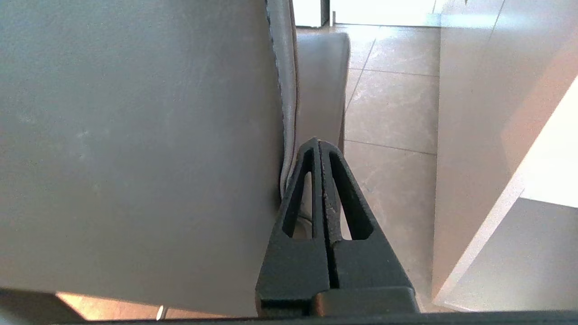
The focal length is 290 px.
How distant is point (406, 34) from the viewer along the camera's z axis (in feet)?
4.364

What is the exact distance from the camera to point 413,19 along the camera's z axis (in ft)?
4.672

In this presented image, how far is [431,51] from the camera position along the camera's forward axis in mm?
1234

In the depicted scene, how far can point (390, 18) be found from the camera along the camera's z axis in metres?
1.463
